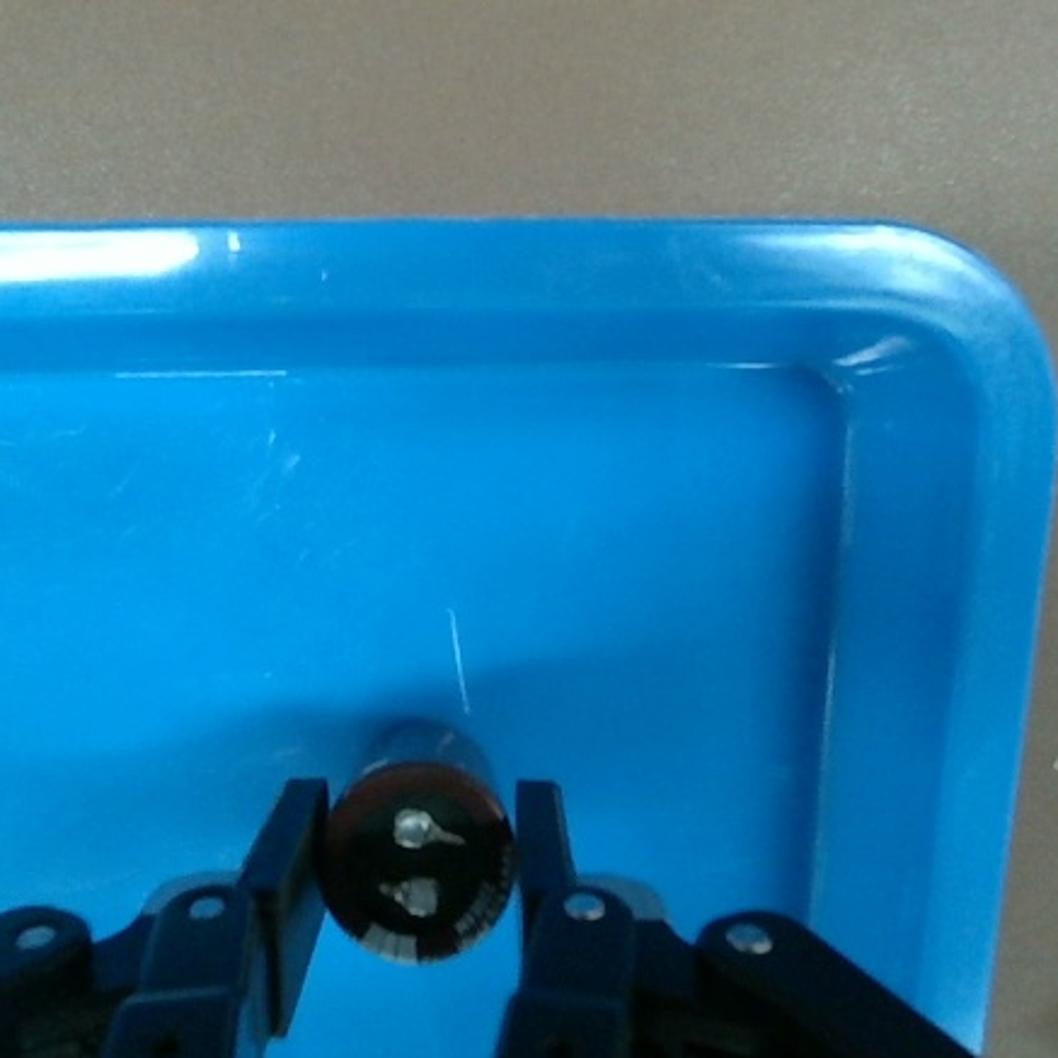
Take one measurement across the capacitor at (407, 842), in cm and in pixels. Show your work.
True size ≈ 2.8 cm
Opposite edges: (325, 842), (512, 842)
Apparent size = 512 - 325 = 187 px
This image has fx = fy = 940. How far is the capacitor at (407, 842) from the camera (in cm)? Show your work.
Distance from the camera = focal length × true size / apparent size = 940 × 2.8 / 187 = 14.1 cm
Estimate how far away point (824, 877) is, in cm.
20.2
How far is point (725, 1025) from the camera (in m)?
0.103
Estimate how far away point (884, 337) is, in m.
0.161
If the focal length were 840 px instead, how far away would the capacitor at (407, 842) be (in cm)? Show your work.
Distance from the camera = focal length × true size / apparent size = 840 × 2.8 / 187 = 12.6 cm
